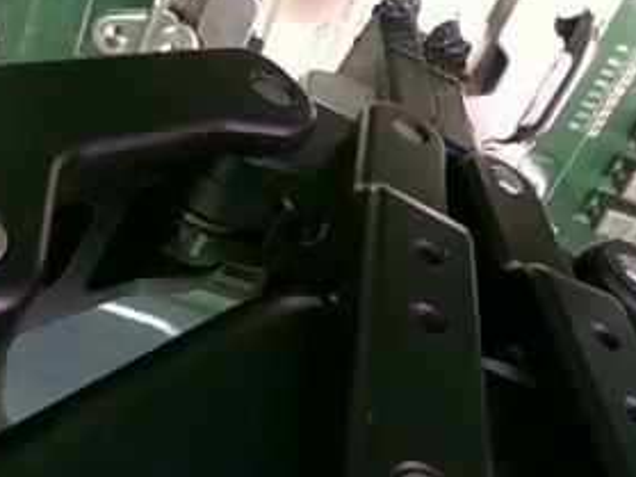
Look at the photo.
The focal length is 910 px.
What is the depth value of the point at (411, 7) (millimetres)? Approximately 164 millimetres.
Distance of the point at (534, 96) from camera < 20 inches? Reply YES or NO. YES.
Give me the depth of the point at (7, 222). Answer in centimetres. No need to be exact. Approximately 7 centimetres.
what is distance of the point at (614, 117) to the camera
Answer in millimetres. Approximately 189 millimetres.
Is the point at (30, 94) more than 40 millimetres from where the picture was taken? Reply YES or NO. YES.
